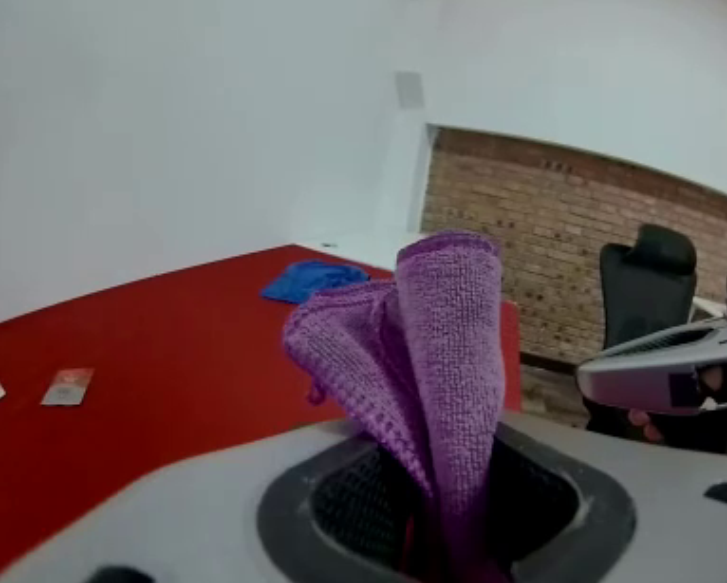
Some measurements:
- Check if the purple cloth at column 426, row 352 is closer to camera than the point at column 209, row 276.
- Yes.
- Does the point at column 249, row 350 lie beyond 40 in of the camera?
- No.
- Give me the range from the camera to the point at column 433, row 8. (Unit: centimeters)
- Roughly 128 cm.
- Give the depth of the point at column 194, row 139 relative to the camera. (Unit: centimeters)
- Roughly 63 cm.
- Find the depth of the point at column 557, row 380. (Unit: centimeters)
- Roughly 161 cm.
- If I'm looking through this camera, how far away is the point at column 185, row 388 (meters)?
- Roughly 0.36 m.
